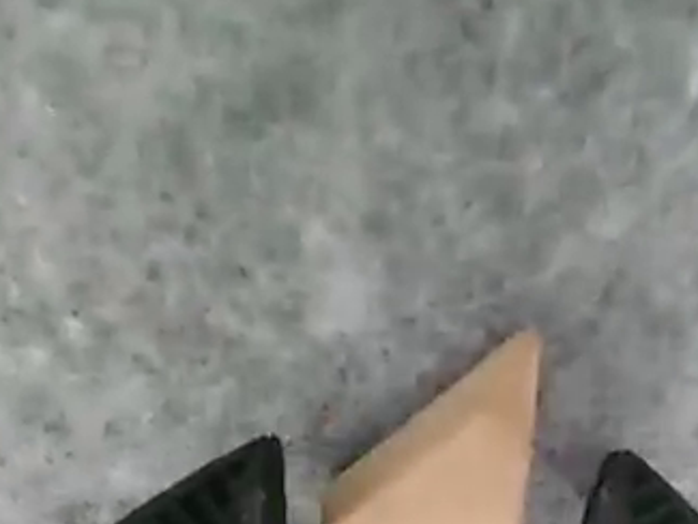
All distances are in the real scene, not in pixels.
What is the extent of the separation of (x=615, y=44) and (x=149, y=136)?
52 millimetres

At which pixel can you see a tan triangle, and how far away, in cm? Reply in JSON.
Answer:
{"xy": [449, 497], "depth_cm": 11.2}

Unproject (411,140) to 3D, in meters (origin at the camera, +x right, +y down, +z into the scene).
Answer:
(0.007, -0.014, 0.110)

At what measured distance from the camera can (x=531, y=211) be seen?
0.112m

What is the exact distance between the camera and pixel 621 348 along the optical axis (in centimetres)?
11.7

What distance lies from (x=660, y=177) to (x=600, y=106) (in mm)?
11

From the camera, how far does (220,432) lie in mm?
123

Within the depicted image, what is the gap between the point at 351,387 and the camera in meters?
0.120

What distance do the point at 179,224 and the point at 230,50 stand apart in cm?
2.1

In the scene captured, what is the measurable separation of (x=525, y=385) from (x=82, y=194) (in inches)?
2.22

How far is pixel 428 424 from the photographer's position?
0.117 m

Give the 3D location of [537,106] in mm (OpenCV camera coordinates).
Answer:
(21, -17, 108)

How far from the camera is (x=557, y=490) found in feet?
0.408

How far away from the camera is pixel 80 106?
110 millimetres

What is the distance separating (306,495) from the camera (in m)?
0.126
